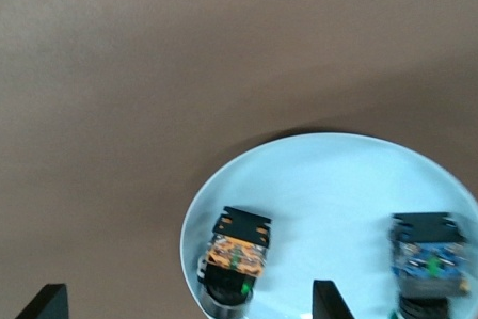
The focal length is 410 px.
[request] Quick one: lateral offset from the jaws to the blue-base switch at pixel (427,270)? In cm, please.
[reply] right 12.5 centimeters
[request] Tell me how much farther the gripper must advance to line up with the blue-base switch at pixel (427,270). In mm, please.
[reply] 60 millimeters
